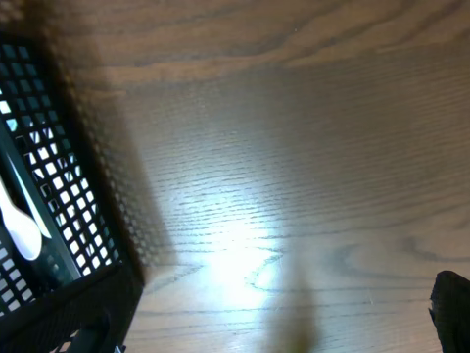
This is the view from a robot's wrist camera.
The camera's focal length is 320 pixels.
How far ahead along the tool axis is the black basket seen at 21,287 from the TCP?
6.3in
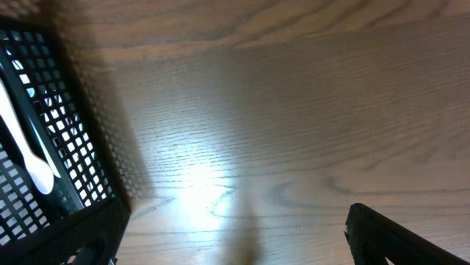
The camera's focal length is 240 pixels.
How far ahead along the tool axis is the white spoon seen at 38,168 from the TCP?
7.1in
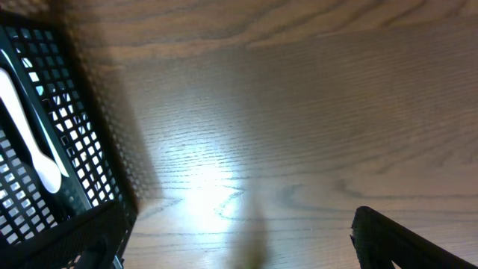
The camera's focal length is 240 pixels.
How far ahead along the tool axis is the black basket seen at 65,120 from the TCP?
5.7in
